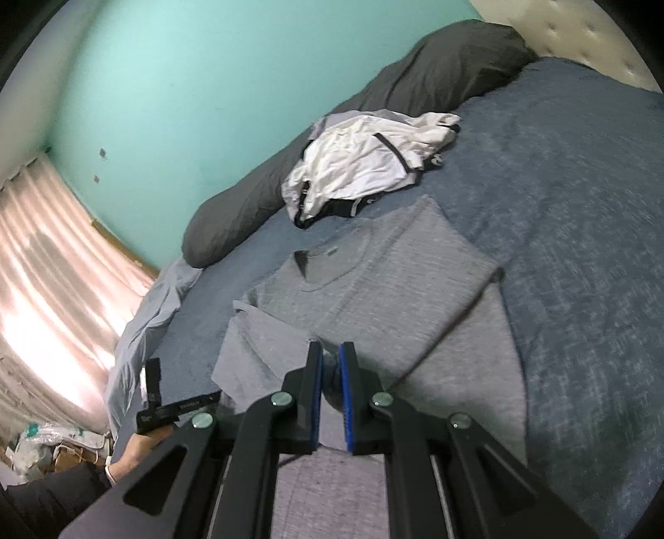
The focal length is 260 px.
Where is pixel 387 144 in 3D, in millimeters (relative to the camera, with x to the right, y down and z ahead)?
(128, -315, 505)

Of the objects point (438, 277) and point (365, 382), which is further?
point (438, 277)

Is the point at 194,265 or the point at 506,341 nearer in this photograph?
the point at 506,341

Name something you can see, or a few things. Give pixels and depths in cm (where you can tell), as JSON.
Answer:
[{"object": "curtain", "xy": [50, 270]}, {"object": "long dark pillow", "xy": [415, 83], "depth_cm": 57.8}, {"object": "padded headboard", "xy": [581, 32]}, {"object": "sweater", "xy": [373, 290], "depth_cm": 32.9}]

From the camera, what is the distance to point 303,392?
0.09 meters

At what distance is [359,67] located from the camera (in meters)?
0.75

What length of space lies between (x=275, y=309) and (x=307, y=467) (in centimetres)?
30.5

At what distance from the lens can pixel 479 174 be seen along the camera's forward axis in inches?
13.76

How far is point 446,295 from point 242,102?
118.6 cm

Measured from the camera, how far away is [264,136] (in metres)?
1.01

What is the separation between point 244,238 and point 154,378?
0.81 metres

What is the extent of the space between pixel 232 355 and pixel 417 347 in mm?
329

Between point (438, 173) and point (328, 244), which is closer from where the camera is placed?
point (438, 173)

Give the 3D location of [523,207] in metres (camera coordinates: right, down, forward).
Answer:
(0.248, -0.099, 0.248)

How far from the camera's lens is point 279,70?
78.6cm

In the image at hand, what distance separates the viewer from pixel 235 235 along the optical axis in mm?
1020

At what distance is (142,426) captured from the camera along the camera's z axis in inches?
10.03

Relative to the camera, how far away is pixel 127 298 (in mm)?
1497
